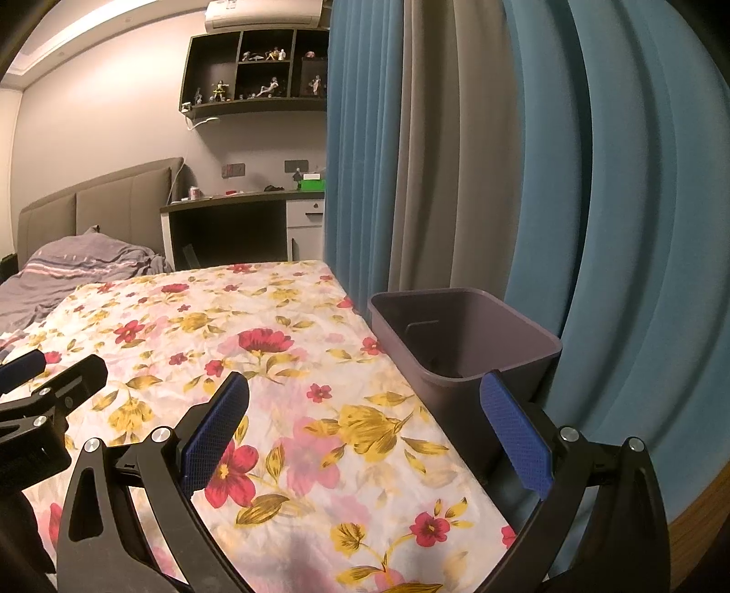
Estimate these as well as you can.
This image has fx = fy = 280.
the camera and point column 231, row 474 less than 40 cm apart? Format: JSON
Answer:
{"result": true}
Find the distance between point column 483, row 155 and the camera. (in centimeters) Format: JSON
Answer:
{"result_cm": 41.8}
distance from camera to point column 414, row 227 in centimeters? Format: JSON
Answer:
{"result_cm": 57.1}
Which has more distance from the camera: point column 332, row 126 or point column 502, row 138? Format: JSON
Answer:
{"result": "point column 332, row 126"}
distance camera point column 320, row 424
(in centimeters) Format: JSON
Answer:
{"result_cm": 25.6}
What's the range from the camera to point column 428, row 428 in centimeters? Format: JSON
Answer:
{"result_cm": 25.5}
